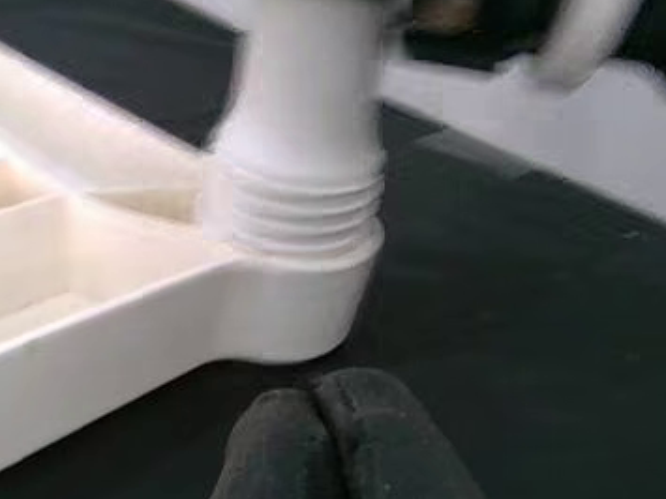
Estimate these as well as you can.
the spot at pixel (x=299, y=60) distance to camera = 20 cm
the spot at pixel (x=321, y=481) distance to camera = 7 cm
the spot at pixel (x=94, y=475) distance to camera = 19 cm
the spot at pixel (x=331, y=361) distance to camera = 25 cm
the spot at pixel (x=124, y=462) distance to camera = 19 cm
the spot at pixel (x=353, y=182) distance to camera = 22 cm
